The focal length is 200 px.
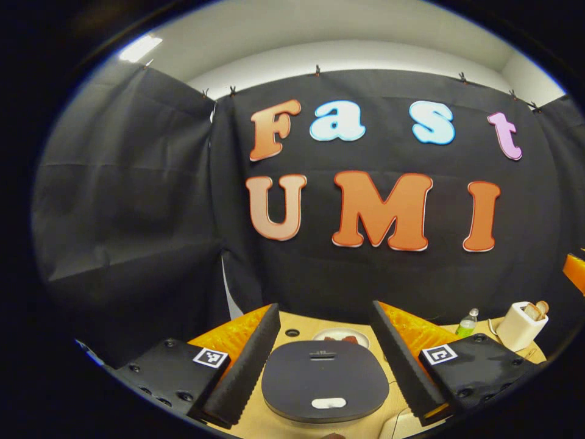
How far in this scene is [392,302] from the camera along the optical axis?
0.629 metres

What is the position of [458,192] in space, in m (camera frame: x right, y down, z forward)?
(0.573, -0.111, 0.491)

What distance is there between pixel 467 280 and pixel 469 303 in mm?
129

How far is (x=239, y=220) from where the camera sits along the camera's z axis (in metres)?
1.027

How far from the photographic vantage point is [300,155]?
2.557 feet

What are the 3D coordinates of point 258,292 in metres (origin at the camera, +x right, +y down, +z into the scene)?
(-0.216, 0.502, 1.096)

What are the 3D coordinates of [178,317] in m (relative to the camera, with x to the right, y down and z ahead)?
(-0.571, 0.522, 0.713)

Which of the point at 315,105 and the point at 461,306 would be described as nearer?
the point at 461,306

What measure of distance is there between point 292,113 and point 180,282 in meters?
1.021

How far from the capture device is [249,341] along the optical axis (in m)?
0.086

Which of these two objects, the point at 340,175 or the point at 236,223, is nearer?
the point at 340,175

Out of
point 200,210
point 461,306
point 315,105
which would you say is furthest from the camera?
point 200,210

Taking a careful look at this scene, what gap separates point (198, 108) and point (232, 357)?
121.1 centimetres

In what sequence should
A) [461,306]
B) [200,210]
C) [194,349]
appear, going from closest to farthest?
1. [194,349]
2. [461,306]
3. [200,210]

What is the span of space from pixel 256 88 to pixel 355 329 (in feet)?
4.771

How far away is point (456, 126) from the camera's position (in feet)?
1.511

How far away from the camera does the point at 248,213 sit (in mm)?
1008

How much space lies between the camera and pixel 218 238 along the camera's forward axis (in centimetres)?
106.5

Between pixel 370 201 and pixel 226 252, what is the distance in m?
0.838

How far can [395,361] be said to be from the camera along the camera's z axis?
6.6 centimetres

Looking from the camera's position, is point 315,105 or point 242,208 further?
point 242,208

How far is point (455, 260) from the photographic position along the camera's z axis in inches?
19.93

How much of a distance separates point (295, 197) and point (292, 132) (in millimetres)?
340
